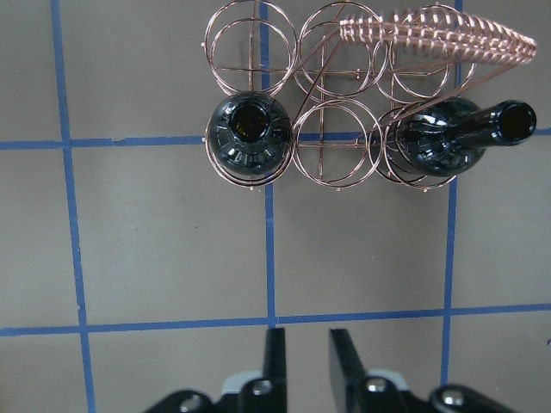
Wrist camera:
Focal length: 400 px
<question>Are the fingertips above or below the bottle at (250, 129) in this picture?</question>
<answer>Below</answer>
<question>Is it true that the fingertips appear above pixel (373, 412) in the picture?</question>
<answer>Yes</answer>
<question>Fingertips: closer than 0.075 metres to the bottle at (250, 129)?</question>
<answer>No</answer>
